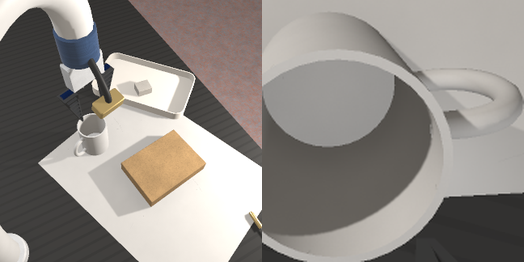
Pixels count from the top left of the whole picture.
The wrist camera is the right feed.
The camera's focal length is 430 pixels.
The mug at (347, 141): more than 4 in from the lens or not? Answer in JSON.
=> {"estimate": true}
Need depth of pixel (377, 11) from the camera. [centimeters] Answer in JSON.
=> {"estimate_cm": 20.6}
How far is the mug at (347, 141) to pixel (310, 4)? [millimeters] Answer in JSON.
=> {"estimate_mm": 73}
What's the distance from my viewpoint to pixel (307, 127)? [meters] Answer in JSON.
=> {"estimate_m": 0.219}
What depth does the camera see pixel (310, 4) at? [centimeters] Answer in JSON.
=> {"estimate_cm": 19.9}
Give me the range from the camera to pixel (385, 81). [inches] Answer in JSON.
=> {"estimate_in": 8.5}
